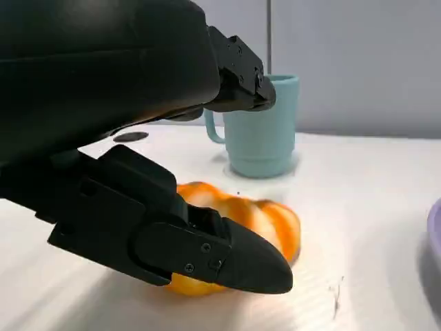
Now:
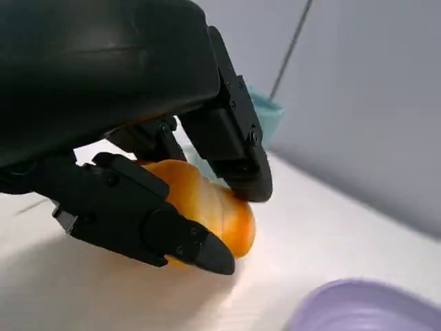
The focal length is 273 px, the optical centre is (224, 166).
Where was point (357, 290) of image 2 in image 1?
out of view
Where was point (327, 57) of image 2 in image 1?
[306, 27]
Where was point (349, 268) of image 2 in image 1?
[428, 201]
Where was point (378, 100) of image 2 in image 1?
[370, 45]
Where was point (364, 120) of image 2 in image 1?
[365, 69]
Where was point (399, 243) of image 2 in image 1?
out of view
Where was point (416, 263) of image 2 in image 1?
out of view
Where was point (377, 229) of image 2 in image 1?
[428, 160]
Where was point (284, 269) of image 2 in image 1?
[373, 224]
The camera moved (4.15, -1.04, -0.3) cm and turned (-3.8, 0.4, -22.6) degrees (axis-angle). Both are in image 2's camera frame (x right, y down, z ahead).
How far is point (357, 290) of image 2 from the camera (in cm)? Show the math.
Match in image 1: out of view, so can't triangulate
Depth by eye ~ 17.7 cm
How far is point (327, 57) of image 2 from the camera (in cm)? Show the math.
Match in image 1: (306, 27)
Lens distortion: small
Without the rotation = (306, 27) rotated by (3.8, -0.4, 22.6) degrees = (359, 48)
Disparity in x = 359 - 327 = 32 px
Pixels from centre = 359 - 224 = 135 px
Depth = (focal length * move right - pixels from centre * move ahead) / disparity = (273 * 4.15 - 135 * (-0.3)) / 32 = (1132.95 - (-40.5)) / 32 = 1173.45 / 32 = 36.7 cm
